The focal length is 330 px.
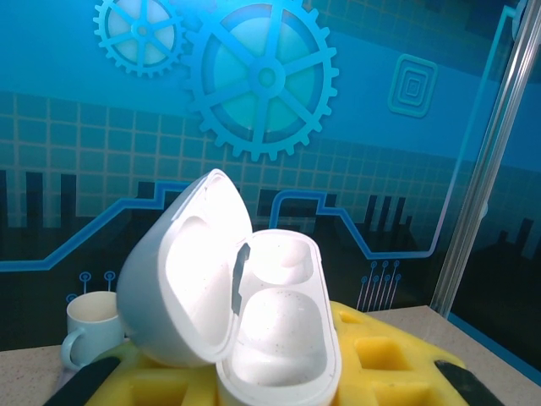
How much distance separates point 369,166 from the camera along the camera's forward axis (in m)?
0.705

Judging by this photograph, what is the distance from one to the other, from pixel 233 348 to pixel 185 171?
0.524 m

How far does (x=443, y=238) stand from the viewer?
863 millimetres

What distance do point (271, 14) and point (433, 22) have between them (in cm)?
35.8

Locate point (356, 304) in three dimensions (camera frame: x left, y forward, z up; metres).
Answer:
(-0.211, 0.808, -0.252)

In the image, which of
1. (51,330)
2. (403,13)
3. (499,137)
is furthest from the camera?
(499,137)

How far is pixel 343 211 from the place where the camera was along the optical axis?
71.2cm

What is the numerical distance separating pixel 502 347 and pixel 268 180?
694mm

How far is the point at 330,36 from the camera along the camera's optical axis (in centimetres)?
59.1

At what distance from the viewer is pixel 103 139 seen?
49.7 cm

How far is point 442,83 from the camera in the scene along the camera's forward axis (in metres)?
0.718

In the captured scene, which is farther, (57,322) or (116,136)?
(57,322)

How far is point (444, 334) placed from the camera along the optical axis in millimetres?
771

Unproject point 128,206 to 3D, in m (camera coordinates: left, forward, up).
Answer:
(0.233, 0.539, -0.007)

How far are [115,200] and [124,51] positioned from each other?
227mm

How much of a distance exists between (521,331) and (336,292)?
425 millimetres

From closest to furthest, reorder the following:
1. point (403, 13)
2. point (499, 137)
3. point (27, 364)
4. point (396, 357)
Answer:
1. point (396, 357)
2. point (27, 364)
3. point (403, 13)
4. point (499, 137)

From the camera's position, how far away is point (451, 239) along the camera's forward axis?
87.4 cm

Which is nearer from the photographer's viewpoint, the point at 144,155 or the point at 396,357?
the point at 396,357

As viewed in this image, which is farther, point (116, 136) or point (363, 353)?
point (116, 136)

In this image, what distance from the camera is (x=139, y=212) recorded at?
1.796 feet

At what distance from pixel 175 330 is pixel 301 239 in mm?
53

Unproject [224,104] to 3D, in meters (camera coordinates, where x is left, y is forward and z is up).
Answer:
(0.077, 0.553, 0.165)
